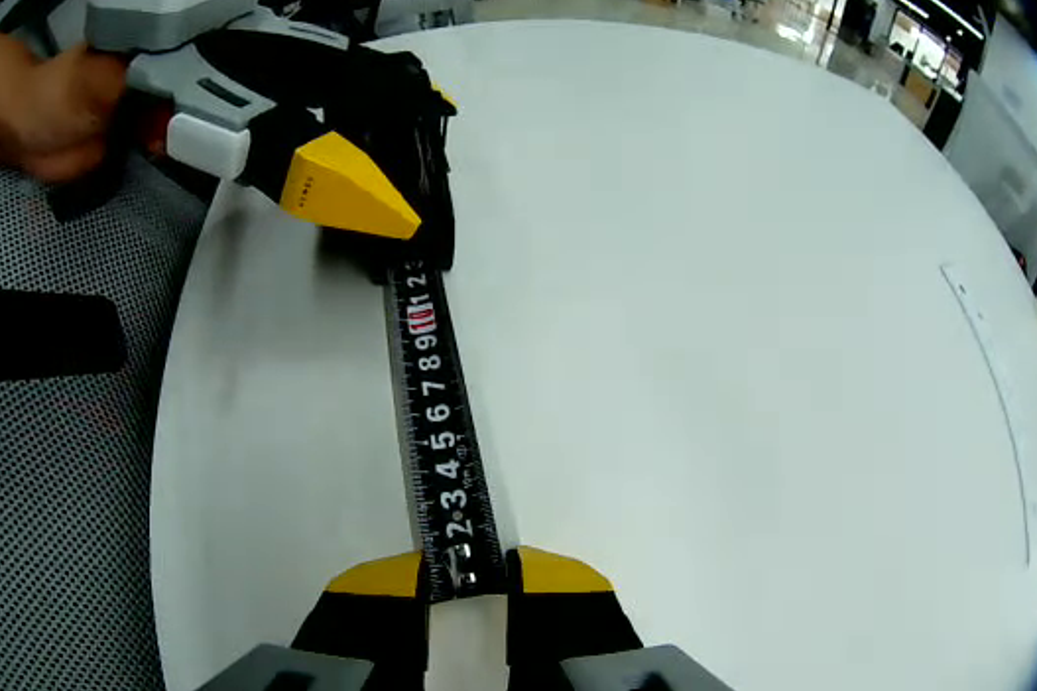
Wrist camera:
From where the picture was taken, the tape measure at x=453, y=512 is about 112 mm away.
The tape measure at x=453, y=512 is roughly 22 mm across.
